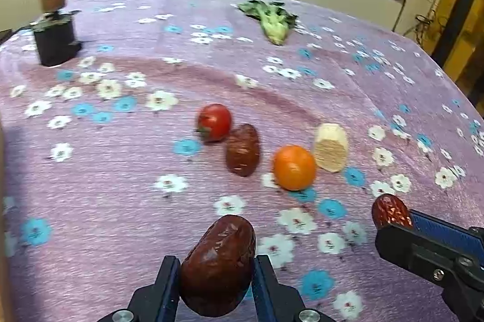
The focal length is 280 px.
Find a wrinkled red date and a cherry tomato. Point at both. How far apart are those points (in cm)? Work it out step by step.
Wrinkled red date: at (219, 264), depth ≈ 10.6 cm
Cherry tomato: at (214, 121), depth ≈ 20.8 cm
Gap across the image ≈ 8.1 cm
Depth gap = 20.8 - 10.6 = 10.2 cm
Total distance = √(gap across the image² + depth gap²) = √(8.1² + 10.2²) = 13.0 cm
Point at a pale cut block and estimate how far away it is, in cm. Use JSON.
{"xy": [330, 147], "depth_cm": 20.6}
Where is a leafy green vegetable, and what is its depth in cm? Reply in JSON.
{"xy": [272, 17], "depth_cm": 38.1}
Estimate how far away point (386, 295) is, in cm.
15.9
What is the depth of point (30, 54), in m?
0.30
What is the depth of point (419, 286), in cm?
16.4
